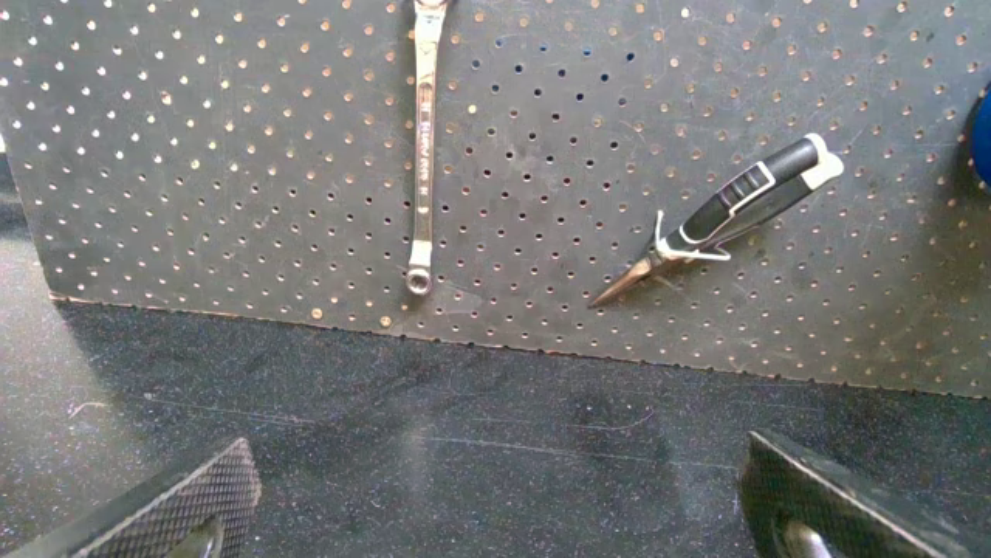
Query: Please estimate the fingertips' distance from the pegboard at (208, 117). Answer in a sentence.
Result: Measured from the fingertips, the pegboard is 0.318 m away.
Query: Does the long silver wrench lie closer than 0.2 m to the tips of the claw? (Y/N)
Result: N
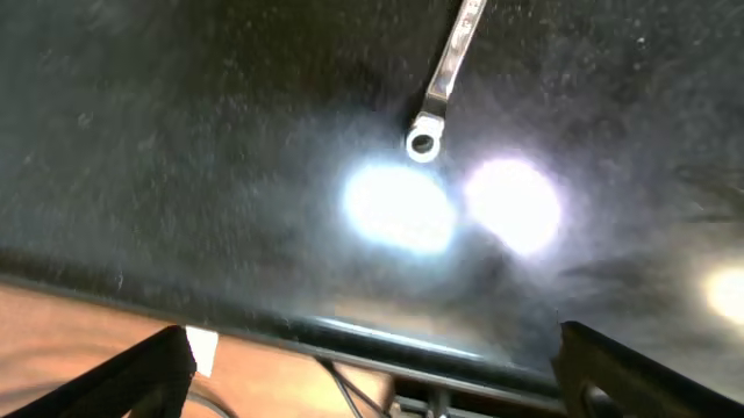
Query: Please estimate the fingertips' distance from the shiny chrome wrench. Answer in a sentence.
Result: Measured from the fingertips, the shiny chrome wrench is 0.148 m away.
